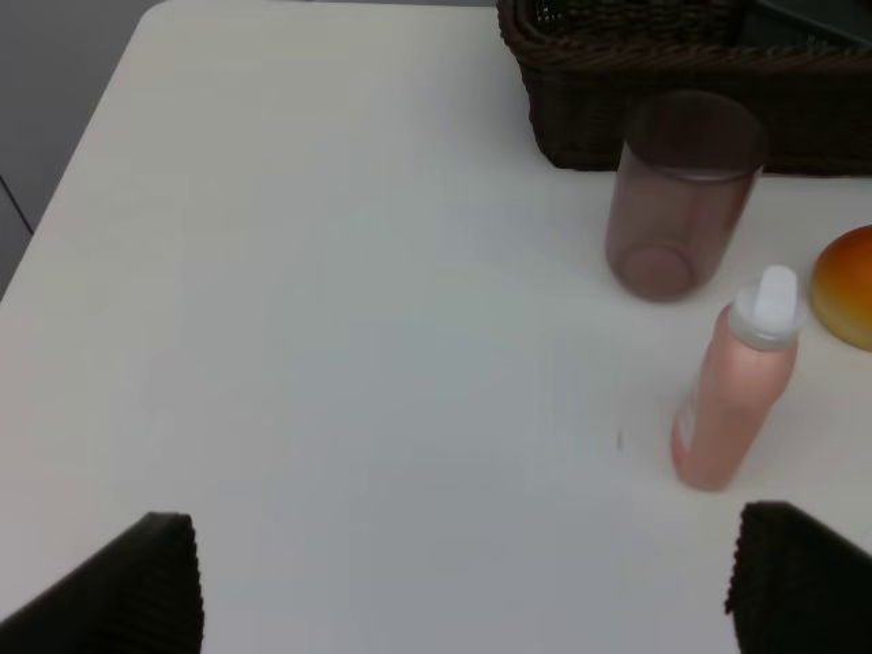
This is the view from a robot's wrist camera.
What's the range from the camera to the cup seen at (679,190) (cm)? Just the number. 39
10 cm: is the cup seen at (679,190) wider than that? nope
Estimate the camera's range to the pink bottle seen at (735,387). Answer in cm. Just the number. 34
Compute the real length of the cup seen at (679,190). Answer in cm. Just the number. 11
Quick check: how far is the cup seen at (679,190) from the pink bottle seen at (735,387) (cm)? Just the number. 11
